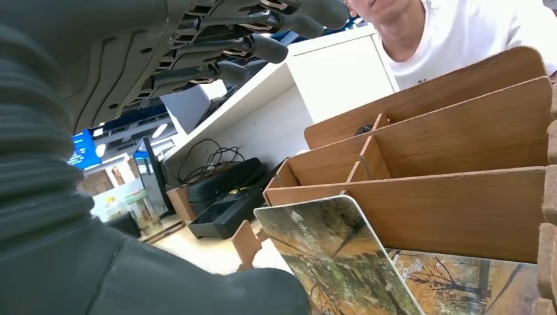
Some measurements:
<question>How much distance separates the camera from pixel (503, 42), in centimetres?</question>
<answer>52.8 cm</answer>
